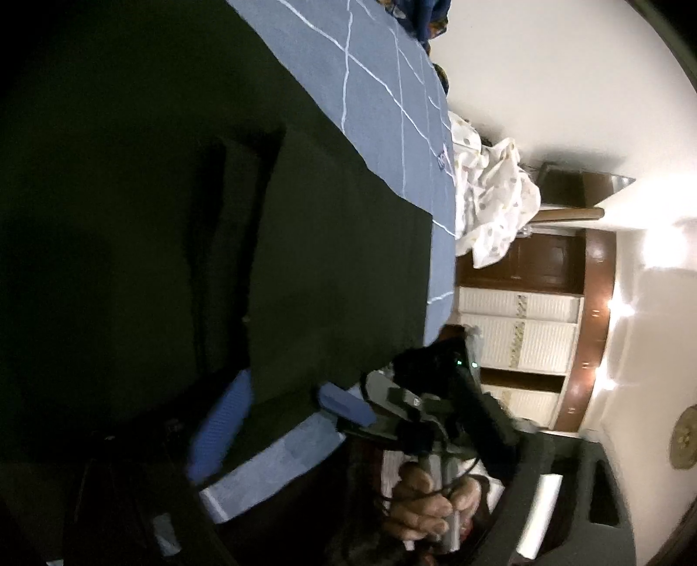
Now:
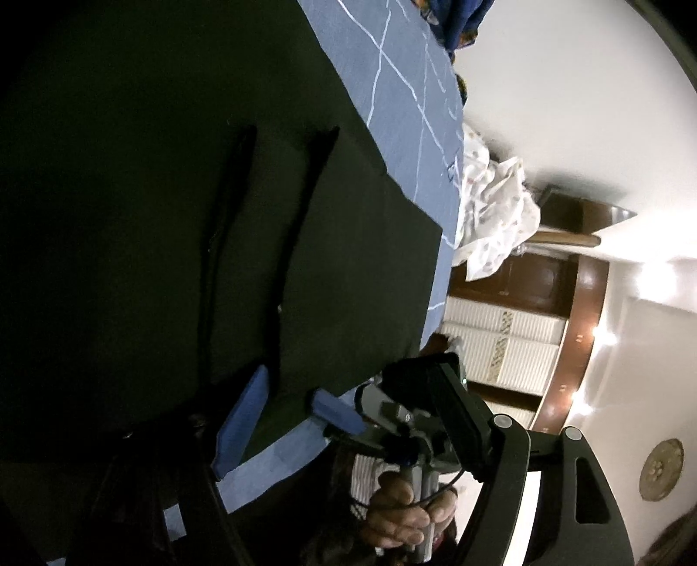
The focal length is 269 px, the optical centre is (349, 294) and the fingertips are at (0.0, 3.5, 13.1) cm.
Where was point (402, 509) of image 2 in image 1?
[422, 498]
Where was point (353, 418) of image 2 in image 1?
[362, 409]
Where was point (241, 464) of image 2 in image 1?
[246, 462]
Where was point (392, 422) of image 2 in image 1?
[401, 408]
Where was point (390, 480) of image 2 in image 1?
[408, 470]
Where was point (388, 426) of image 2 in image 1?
[397, 411]
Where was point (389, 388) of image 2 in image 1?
[399, 377]
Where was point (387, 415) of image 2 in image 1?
[395, 401]
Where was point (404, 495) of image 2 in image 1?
[422, 484]
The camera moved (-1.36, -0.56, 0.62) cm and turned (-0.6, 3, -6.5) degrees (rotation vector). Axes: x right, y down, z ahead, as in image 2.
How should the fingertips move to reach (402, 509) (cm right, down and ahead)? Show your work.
Same point in image 1: (422, 498)
Lens distortion: too large to triangulate
Estimated depth ≈ 16.7 cm
Right of the camera ≈ 4.4 cm
Down from the camera ≈ 17.9 cm
From the fingertips = (right, down, depth) - fingertips = (4.4, 17.9, 16.7) - (0.0, 3.5, 13.1) = (4.4, 14.4, 3.6) cm
Between the fingers? no
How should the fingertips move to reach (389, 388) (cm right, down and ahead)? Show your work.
Same point in image 1: (399, 377)
Lens distortion: small
Corrected for the turn = (399, 377) rotated by (0.6, -3, 6.5) degrees = (375, 378)
Shift in x = 375 - 389 = -14 px
Pixels from centre = 375 - 349 = 26 px
Depth = (focal length * move right - pixels from centre * move ahead) / shift = (269 * (-1.36) - 26 * 0.62) / (-14) = (-365.84 - 16.12) / (-14) = -381.96 / (-14) = 27.3 cm
Right of the camera ≈ 4.3 cm
Down from the camera ≈ 10.1 cm
From the fingertips = (right, down, depth) - fingertips = (4.3, 10.1, 27.3) - (0.0, 3.5, 13.1) = (4.3, 6.6, 14.2) cm
Between the fingers? no
